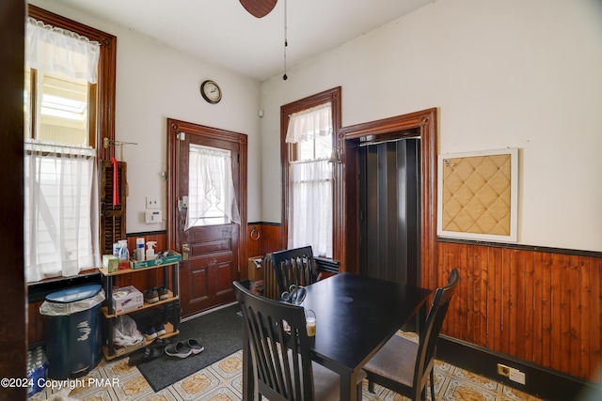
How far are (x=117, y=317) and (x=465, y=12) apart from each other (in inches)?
167

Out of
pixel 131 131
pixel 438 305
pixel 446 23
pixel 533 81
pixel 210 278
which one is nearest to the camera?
pixel 438 305

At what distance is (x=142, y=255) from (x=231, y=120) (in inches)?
82.9

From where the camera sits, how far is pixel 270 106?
3971 mm

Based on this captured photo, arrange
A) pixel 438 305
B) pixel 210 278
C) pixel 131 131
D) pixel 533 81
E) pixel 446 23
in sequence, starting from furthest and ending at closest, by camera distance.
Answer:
pixel 210 278 > pixel 131 131 > pixel 446 23 > pixel 533 81 > pixel 438 305

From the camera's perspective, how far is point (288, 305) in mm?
1117

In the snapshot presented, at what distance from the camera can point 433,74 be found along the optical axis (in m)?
2.45

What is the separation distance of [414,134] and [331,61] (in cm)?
140

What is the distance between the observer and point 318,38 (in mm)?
3006

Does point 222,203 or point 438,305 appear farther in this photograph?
point 222,203

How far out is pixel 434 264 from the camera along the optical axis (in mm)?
2441

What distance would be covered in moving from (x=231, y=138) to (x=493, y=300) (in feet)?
11.3

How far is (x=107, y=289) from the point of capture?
2404 mm

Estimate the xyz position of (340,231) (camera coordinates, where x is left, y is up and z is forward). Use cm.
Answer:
(-47, -37, 313)

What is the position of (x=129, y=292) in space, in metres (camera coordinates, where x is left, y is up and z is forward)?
(1.65, -0.89, 2.52)

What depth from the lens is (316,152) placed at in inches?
135

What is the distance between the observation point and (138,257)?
2633 mm

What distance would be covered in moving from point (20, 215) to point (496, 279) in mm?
2707

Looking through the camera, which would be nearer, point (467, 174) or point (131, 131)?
point (467, 174)

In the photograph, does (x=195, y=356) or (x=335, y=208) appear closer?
(x=195, y=356)

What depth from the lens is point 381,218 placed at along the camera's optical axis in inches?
121

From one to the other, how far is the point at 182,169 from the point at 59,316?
1787mm

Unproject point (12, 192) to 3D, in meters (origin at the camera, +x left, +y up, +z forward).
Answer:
(0.34, 0.01, 0.31)
